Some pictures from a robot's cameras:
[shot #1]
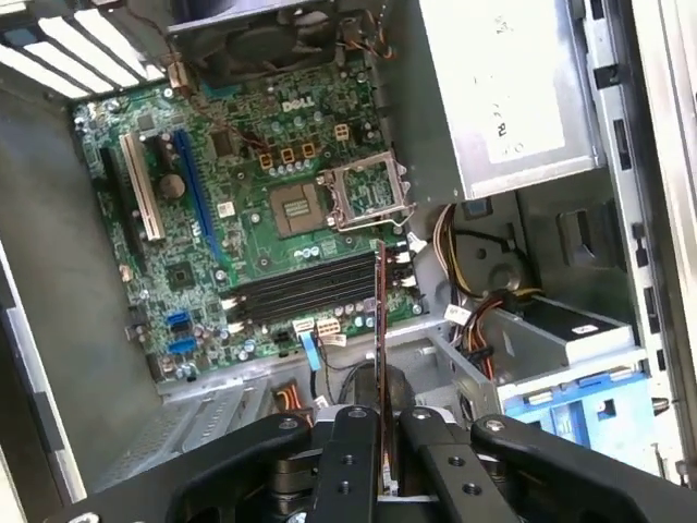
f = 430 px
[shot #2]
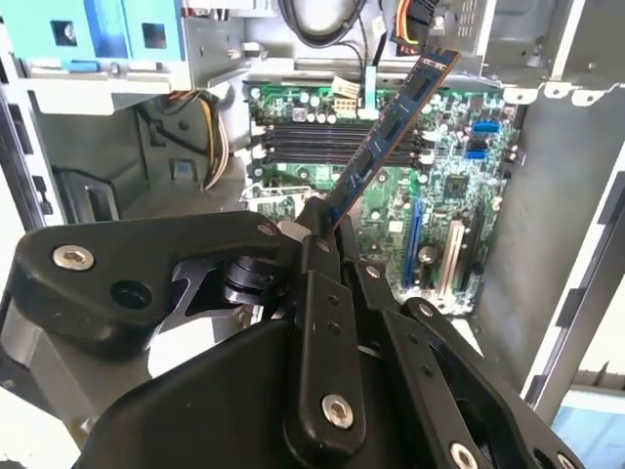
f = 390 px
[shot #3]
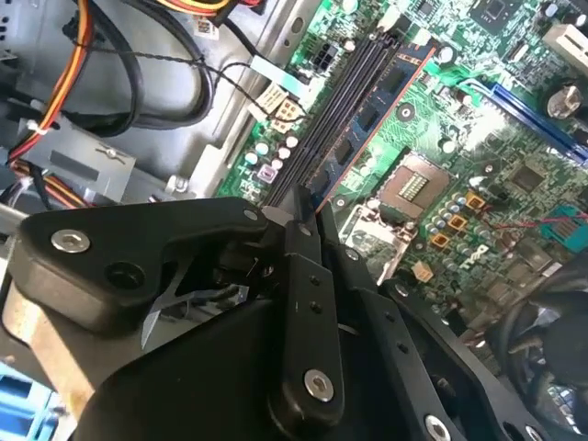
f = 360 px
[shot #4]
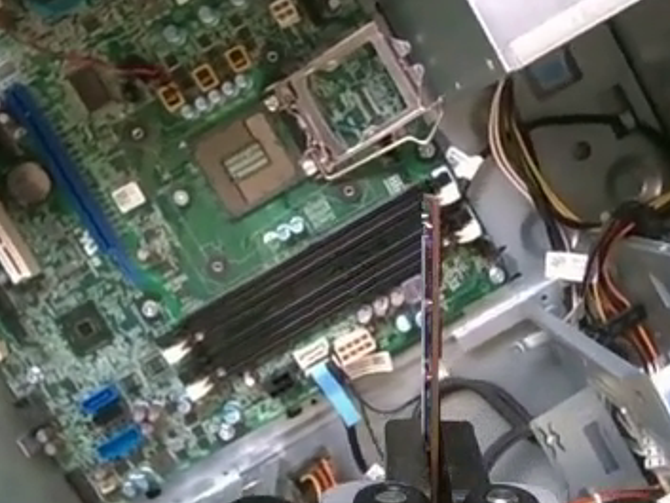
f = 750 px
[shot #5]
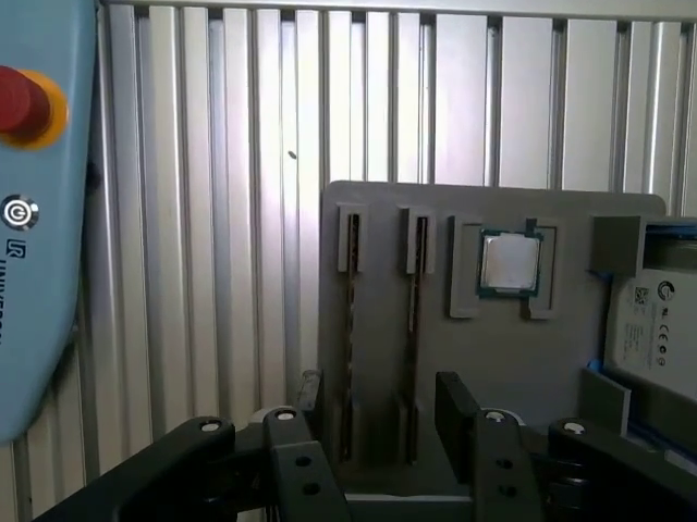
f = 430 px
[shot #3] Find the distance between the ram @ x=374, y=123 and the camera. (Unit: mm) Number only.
139
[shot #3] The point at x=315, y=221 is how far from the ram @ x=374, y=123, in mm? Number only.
44
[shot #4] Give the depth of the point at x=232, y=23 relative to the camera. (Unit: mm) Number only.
360
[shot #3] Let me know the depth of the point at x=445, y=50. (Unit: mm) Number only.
213
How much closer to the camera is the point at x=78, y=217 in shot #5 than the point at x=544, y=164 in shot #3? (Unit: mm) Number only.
35
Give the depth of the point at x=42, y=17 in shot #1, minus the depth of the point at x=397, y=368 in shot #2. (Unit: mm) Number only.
145
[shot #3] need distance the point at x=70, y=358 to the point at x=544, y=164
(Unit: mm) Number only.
292
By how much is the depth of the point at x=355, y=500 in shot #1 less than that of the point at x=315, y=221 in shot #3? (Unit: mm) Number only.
62
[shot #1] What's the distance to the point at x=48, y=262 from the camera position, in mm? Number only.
279
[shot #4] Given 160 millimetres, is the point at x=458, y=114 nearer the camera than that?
no
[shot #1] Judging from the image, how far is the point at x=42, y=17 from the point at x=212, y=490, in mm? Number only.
261
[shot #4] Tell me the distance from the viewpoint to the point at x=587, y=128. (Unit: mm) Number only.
377
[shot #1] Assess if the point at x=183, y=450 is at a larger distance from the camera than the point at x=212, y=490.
yes
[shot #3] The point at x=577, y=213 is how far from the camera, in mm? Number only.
261
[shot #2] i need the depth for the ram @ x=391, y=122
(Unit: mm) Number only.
136
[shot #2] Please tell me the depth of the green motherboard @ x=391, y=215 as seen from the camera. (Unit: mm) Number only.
386
